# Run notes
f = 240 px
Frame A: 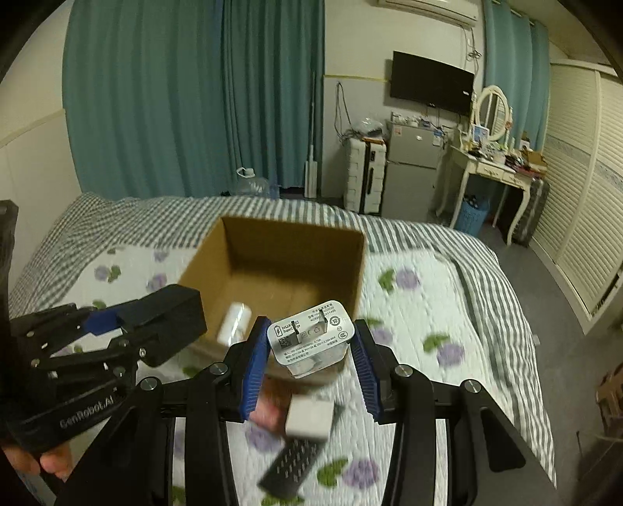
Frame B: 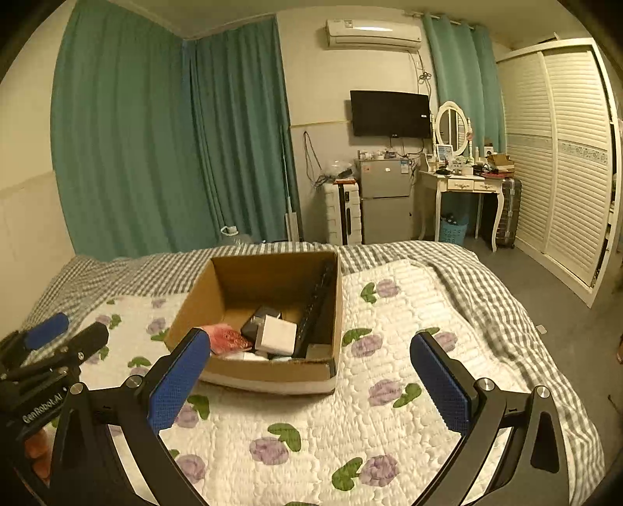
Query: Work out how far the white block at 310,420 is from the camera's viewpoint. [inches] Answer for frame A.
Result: 9.0 in
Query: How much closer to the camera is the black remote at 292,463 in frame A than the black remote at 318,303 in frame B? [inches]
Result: 5.2 in
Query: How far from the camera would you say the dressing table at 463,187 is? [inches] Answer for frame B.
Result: 62.8 in
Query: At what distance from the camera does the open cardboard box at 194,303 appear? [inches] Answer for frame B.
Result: 13.2 in
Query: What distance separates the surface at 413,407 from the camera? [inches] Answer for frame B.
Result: 9.2 in
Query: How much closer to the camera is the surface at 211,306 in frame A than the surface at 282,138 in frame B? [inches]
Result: 65.2 in
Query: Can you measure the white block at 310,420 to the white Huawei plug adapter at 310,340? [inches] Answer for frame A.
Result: 7.5 in
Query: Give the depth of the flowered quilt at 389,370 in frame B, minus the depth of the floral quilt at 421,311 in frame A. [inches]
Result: -2.1 in
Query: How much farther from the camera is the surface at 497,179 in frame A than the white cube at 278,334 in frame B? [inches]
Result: 42.2 in
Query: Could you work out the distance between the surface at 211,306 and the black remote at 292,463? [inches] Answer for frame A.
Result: 10.2 in
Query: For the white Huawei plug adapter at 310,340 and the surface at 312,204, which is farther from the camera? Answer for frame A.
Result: the surface at 312,204
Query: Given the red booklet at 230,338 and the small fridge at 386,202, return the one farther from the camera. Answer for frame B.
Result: the small fridge
